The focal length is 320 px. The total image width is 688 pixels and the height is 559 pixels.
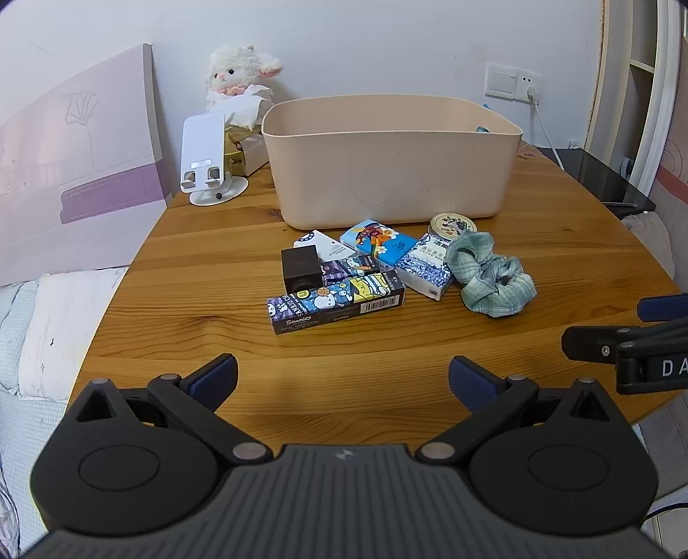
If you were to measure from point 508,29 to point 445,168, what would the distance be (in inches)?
23.99

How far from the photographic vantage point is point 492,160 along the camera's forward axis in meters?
0.302

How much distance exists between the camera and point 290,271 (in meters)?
0.267

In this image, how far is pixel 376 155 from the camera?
287 mm

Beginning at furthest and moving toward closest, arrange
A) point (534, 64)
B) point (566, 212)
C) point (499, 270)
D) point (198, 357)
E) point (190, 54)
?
point (534, 64)
point (190, 54)
point (566, 212)
point (499, 270)
point (198, 357)

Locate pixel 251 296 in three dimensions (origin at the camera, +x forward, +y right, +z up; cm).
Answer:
(29.1, -8.7, -1.6)

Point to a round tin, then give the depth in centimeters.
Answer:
[452,225], 32.7 centimeters

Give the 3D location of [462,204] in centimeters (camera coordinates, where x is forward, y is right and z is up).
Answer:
(34.1, 13.3, 8.6)

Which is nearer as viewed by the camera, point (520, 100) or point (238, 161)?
point (238, 161)

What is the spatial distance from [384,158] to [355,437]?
24.1 cm

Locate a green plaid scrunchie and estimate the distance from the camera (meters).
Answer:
[490,273], 0.276 meters

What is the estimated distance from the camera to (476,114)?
0.398 meters

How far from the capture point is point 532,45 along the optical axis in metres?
0.541

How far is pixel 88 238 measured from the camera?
667 millimetres

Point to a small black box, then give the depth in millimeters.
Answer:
(301, 268), 268 millimeters

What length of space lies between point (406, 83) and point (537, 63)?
37.5 centimetres

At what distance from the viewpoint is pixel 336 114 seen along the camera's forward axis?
1.417ft

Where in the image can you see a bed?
(43,327)

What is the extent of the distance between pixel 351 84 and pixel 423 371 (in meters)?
0.648

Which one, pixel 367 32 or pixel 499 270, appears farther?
pixel 367 32

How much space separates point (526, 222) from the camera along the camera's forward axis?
370mm

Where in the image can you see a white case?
(323, 245)

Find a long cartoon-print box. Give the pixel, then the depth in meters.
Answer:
(338,303), 0.250 meters
